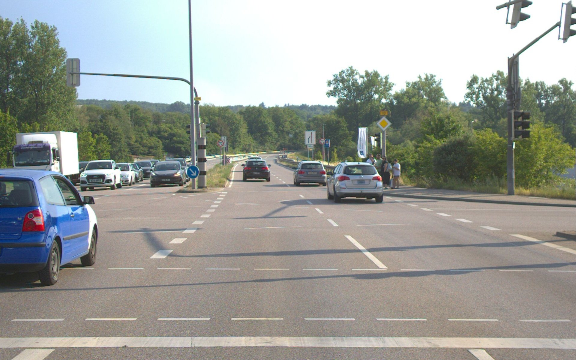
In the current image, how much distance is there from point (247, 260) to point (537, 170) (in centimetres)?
2924

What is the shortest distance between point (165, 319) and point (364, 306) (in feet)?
7.44

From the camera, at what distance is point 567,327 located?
31.9 feet

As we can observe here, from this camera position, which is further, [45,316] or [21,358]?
[45,316]

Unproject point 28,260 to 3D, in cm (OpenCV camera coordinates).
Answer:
(-300, 97, 1199)

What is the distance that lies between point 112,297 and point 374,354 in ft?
14.4

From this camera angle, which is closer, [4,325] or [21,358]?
[21,358]

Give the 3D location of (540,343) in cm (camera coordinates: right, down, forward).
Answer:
(218, 142, 879)

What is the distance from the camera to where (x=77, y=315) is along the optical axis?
34.2 feet

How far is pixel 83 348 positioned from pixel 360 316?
301 centimetres

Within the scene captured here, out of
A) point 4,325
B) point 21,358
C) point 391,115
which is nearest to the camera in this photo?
point 21,358

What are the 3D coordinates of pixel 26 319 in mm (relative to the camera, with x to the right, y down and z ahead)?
(-2536, 1391, 10028)

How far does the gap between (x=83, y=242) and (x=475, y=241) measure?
341 inches

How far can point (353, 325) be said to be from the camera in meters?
9.65

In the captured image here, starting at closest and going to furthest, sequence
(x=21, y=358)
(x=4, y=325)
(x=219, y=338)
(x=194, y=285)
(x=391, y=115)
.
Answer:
(x=21, y=358)
(x=219, y=338)
(x=4, y=325)
(x=194, y=285)
(x=391, y=115)

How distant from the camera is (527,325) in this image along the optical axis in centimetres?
986

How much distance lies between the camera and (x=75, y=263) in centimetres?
1359

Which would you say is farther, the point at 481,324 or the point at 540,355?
the point at 481,324

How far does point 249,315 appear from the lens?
10370 millimetres

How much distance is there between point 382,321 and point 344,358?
1.96 meters

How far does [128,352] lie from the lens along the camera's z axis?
837 centimetres

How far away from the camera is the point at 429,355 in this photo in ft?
26.7

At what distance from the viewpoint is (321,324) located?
9.81 meters
